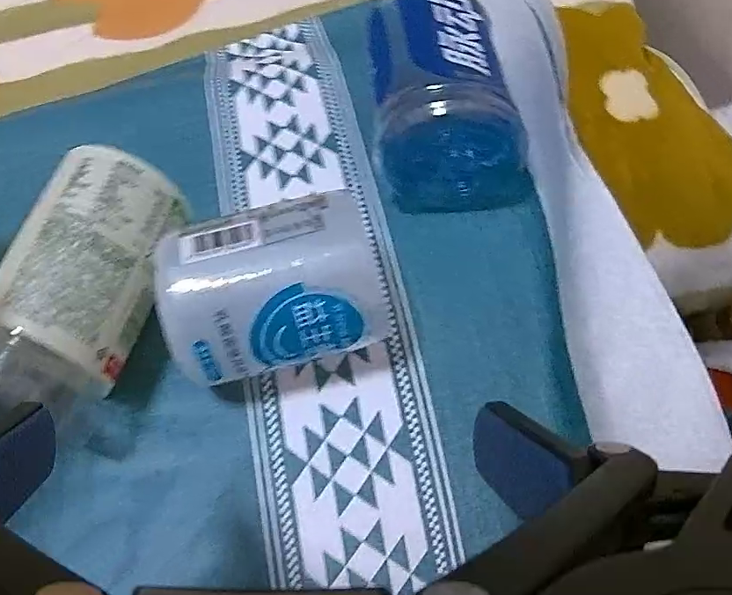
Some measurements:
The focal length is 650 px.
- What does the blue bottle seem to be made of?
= It seems to be made of clear plastic.
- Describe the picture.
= A gripper's two jaws reach over a teal cloth with a white patterned band, where a white container, a pale green-labelled container and a blue bottle are lying.
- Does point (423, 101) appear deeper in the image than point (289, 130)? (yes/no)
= no
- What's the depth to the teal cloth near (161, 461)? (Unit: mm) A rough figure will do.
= 242
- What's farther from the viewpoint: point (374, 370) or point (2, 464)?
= point (374, 370)
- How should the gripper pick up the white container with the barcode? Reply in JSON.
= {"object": "white container with barcode", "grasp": "close the jaws across its rounded sides", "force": "gentle", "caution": "it lies on its side and may roll, and the green-labelled container is right beside it"}
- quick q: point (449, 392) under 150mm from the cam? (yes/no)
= no
